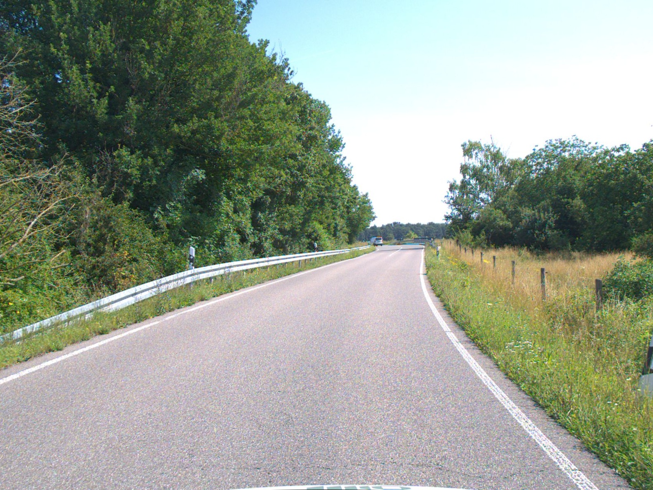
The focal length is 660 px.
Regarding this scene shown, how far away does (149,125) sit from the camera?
68.4ft

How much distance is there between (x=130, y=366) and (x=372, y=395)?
306 cm

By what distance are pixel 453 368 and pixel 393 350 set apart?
51.4 inches

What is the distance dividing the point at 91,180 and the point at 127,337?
11.7m

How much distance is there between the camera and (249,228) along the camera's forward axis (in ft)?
107

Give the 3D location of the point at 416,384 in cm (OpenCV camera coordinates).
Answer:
(98, 143, 712)

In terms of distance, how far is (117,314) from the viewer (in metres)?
11.4

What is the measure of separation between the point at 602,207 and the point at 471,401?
51.2 metres

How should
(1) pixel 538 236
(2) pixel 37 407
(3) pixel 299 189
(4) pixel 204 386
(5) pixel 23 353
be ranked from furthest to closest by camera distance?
(1) pixel 538 236 > (3) pixel 299 189 > (5) pixel 23 353 > (4) pixel 204 386 > (2) pixel 37 407

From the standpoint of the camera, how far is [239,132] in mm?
23710

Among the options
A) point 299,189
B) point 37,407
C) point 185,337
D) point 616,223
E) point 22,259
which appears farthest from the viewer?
point 616,223

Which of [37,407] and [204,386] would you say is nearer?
[37,407]

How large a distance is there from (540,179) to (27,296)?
73402 millimetres

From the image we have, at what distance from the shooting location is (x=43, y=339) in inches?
353

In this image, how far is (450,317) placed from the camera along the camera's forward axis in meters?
13.3

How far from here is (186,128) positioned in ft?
67.7

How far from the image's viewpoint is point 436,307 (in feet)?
49.4

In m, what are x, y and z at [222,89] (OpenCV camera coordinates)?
(-3.53, -5.01, 22.30)

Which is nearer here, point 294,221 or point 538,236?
point 294,221

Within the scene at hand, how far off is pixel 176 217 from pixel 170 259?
147 centimetres

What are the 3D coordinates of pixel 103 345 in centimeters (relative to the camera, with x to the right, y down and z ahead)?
(-319, 137, 943)

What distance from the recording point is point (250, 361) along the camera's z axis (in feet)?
26.9

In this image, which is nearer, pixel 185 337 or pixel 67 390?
pixel 67 390
